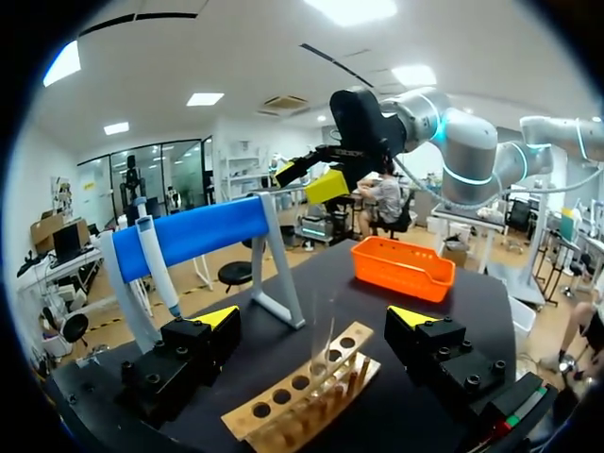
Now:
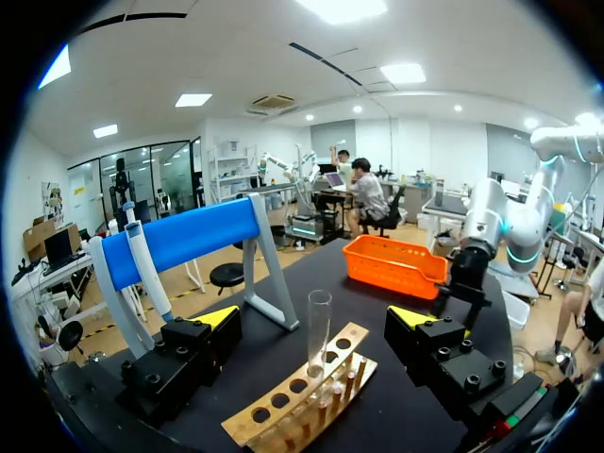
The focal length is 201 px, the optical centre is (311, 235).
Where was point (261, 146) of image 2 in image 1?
[273, 147]
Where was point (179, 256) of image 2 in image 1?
[188, 252]
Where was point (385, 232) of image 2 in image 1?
[395, 235]
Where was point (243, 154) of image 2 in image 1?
[254, 154]
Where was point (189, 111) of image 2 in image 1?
[200, 111]
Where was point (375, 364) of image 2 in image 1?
[378, 365]
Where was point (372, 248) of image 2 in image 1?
[380, 250]
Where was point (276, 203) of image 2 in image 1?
[287, 203]
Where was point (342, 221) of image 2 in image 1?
[352, 222]
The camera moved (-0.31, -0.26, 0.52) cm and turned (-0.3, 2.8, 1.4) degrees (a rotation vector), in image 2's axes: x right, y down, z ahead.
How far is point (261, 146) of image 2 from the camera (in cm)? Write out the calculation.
Match in image 1: (273, 147)
Lens distortion: too large to triangulate
Depth by eye ≈ 500.4 cm
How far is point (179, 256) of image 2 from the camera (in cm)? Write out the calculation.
Match in image 1: (188, 252)
Lens distortion: too large to triangulate
Depth by eye ≈ 23.7 cm
